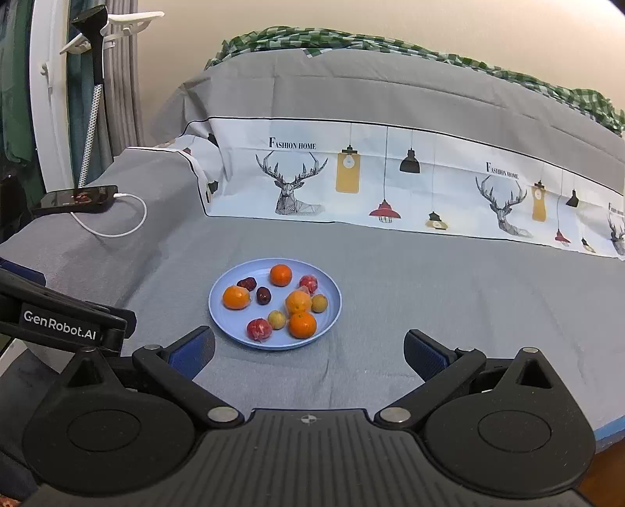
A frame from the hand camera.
Viewing this photo on a small screen that starts at the top and scrolls down, which of the black phone at [88, 199] or the orange at [302, 324] comes into view first? the black phone
If a flashlight at the orange at [302, 324] were aimed straight at the black phone at [88, 199], which way across the photo would its beam point, right or left? left
Of the black phone at [88, 199] or the yellow-green round fruit at [276, 317], which would a left-moving sweep hit last? the black phone
